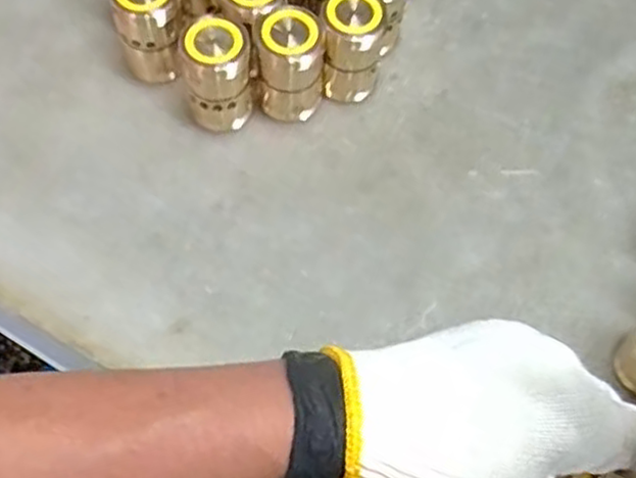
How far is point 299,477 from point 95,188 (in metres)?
0.224

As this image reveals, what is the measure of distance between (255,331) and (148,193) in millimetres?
106

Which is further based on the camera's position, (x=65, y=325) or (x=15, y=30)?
(x=15, y=30)

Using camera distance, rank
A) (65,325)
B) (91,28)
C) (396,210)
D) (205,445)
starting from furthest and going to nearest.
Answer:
(91,28)
(396,210)
(65,325)
(205,445)

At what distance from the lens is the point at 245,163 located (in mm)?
438

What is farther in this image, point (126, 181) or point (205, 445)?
point (126, 181)

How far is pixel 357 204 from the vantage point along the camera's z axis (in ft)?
1.408

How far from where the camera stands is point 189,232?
1.360ft

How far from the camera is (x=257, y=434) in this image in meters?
0.271

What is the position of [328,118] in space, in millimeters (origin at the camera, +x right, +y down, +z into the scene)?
(6, -75, 457)

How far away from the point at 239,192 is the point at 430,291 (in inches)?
4.96

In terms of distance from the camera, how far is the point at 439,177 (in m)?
0.439

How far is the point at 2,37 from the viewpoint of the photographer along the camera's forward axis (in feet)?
1.517

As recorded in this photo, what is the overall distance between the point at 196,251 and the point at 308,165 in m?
0.087

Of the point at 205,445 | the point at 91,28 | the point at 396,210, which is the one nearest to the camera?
the point at 205,445

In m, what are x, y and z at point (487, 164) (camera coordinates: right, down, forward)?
(0.103, -0.045, 0.443)

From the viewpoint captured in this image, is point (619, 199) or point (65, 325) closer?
point (65, 325)

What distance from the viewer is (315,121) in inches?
17.94

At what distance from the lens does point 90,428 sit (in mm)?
266

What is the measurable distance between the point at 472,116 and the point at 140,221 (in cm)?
21.4

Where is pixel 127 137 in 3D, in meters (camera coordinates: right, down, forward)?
(-0.115, -0.061, 0.437)

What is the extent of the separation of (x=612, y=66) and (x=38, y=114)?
364 millimetres

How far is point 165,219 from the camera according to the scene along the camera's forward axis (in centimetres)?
41.7
